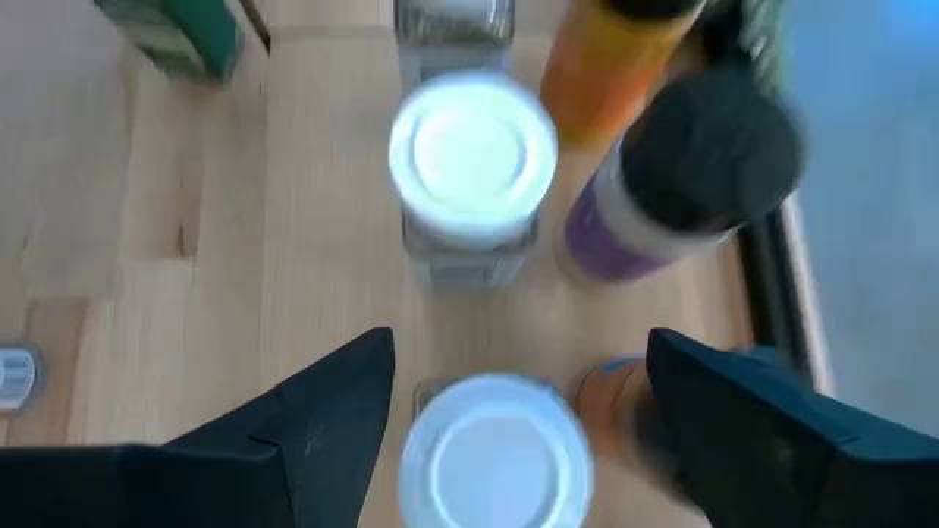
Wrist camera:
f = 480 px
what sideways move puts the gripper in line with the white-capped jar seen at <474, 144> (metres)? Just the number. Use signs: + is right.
-0.012
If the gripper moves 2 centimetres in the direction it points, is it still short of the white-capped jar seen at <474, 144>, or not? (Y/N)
Y
